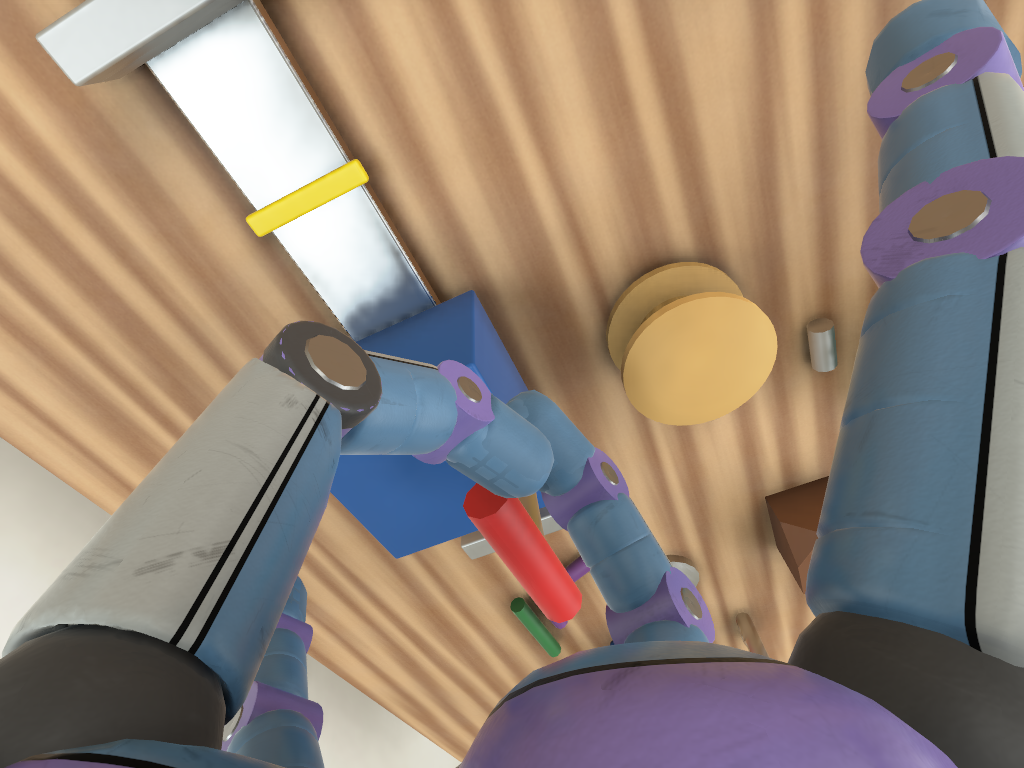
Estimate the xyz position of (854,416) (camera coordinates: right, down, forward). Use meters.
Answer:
(0.043, 0.004, 0.066)

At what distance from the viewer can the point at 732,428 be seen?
40.9cm

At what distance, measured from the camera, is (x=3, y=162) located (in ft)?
0.882

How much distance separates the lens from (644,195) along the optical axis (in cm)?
30.0

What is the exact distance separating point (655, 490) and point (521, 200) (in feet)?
0.891

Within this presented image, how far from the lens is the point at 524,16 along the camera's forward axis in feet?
0.812

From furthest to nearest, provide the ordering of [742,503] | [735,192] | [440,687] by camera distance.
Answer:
[440,687]
[742,503]
[735,192]

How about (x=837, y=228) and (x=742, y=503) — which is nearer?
(x=837, y=228)

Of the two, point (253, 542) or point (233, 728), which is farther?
point (233, 728)

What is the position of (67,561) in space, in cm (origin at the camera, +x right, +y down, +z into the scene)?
(-55.8, 22.3, 65.5)

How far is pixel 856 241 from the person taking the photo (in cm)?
32.5

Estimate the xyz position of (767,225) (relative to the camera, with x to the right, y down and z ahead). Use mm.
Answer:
(154, -96, 315)

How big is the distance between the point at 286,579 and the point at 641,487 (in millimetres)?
405

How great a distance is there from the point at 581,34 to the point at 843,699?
0.292 metres

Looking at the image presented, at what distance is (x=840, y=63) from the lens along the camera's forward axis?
267mm

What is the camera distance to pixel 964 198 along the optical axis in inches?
2.75

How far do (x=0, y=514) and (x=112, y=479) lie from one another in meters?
0.367

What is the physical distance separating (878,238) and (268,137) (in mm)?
272

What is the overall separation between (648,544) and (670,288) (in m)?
0.208

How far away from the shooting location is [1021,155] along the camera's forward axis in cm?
7.1

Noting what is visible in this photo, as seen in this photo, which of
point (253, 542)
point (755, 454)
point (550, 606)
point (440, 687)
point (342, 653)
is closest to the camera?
point (253, 542)

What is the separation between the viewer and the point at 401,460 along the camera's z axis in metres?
0.278

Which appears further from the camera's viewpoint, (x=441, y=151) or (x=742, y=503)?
(x=742, y=503)
